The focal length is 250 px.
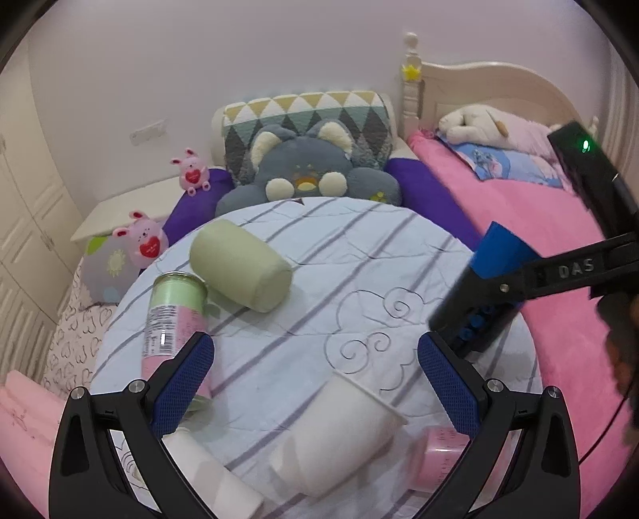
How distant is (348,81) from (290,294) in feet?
3.36

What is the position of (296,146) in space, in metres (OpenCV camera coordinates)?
(-0.059, -0.398, 0.775)

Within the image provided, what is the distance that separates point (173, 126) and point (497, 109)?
1605mm

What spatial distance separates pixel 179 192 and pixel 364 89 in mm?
998

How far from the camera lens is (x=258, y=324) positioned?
0.841 ft

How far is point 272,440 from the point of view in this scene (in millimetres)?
171

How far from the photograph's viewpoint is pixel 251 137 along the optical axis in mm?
848

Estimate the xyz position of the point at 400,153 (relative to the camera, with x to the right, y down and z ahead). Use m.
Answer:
(0.347, -0.436, 0.869)

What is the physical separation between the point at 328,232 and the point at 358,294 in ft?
0.37

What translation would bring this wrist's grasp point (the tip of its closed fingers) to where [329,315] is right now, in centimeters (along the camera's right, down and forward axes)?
(1.8, 2.1, 12.8)

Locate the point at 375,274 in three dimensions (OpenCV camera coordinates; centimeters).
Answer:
(7.5, 1.5, 28.9)

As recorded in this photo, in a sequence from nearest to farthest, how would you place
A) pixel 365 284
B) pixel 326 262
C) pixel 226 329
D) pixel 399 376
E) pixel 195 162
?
pixel 399 376
pixel 226 329
pixel 365 284
pixel 326 262
pixel 195 162

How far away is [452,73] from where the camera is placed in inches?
28.80

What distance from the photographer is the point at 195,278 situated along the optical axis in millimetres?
247

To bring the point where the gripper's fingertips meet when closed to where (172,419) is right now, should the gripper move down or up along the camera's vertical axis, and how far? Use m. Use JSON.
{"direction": "down", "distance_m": 0.022}

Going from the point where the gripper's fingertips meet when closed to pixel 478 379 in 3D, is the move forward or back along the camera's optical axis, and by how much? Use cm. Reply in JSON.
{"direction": "back", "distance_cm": 6.3}

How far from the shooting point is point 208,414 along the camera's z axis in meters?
0.19

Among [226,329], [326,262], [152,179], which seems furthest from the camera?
[152,179]

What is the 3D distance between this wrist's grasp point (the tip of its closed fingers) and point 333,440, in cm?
8.0

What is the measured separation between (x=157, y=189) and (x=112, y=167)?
0.42 meters

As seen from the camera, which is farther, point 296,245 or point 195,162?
point 195,162

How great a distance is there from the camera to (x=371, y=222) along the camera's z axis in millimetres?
354

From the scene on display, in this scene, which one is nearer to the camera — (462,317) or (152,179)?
(462,317)

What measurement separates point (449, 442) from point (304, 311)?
19.5cm

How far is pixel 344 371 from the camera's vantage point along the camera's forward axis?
0.21 m

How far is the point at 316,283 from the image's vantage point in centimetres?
28.9

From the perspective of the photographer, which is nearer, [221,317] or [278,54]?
[221,317]
